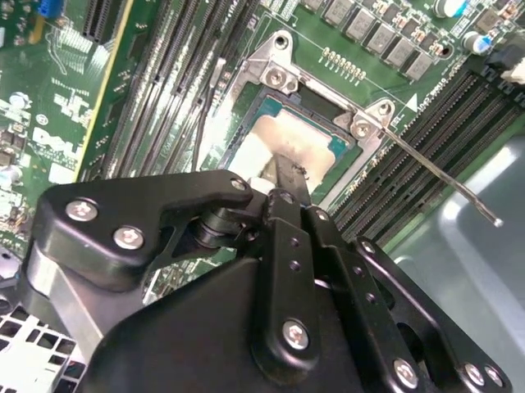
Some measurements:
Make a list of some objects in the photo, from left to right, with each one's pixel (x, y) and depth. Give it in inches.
- cylindrical capacitor: [19, 100], 6.0 in
- green circuit board: [74, 106], 6.1 in
- green motherboard: [92, 90], 5.9 in
- black memory slot: [177, 35], 5.3 in
- black memory slot: [230, 51], 5.5 in
- metal lever: [467, 193], 4.2 in
- cylindrical capacitor: [477, 43], 5.1 in

